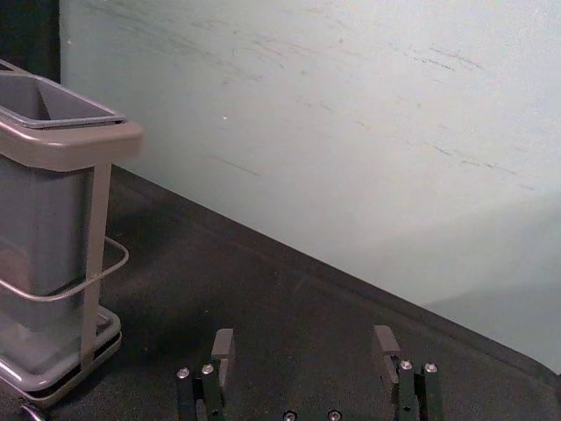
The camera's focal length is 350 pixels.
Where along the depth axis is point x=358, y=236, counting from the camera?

~28.4 inches.

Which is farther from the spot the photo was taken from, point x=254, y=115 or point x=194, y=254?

Point x=254, y=115.

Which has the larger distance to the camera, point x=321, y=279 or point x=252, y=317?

Point x=321, y=279.

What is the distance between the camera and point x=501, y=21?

~20.6 inches.

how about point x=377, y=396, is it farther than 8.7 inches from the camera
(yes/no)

Yes.

